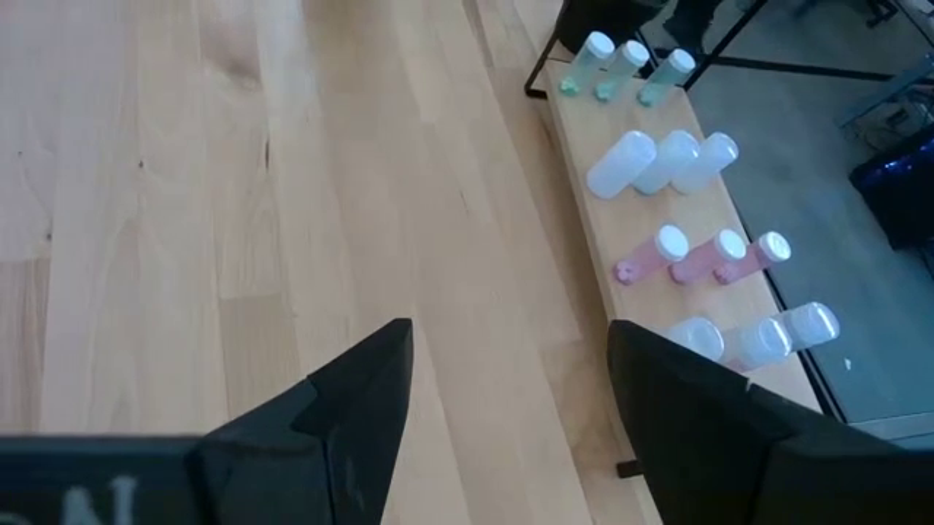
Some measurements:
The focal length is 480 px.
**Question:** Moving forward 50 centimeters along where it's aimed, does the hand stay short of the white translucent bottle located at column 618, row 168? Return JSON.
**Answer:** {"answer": false}

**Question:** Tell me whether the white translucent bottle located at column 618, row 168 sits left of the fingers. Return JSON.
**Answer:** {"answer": false}

